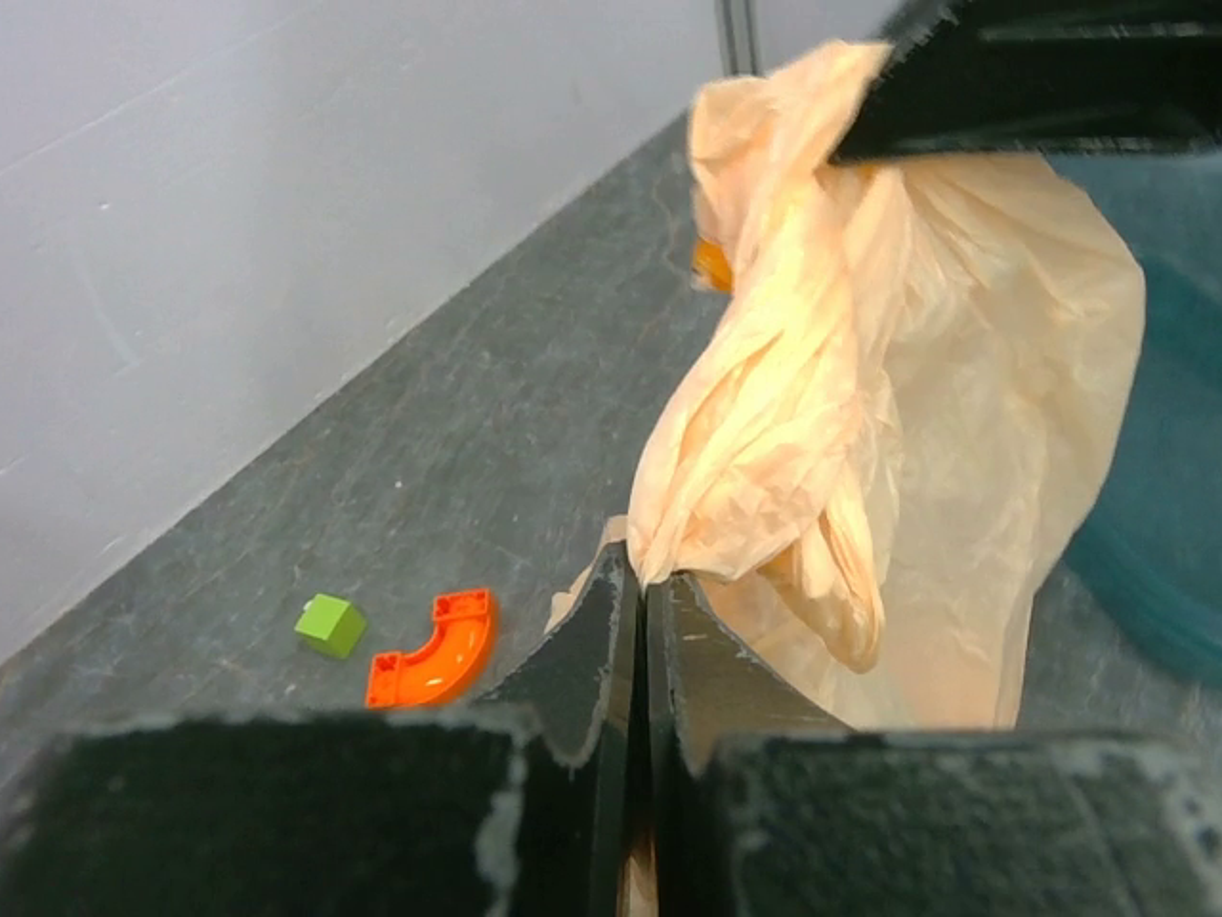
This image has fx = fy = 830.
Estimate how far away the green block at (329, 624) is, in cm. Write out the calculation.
Actual span ≈ 3.4 cm
Edges: (303, 611), (358, 639)
Apparent span = √((358 − 303)² + (639 − 611)²) = 62 px
Depth = focal length × actual span ÷ apparent span = 830 × 3.4 ÷ 62 = 45.5 cm
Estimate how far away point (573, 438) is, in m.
0.56
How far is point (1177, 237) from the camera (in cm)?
56.0
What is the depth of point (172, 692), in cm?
48.2
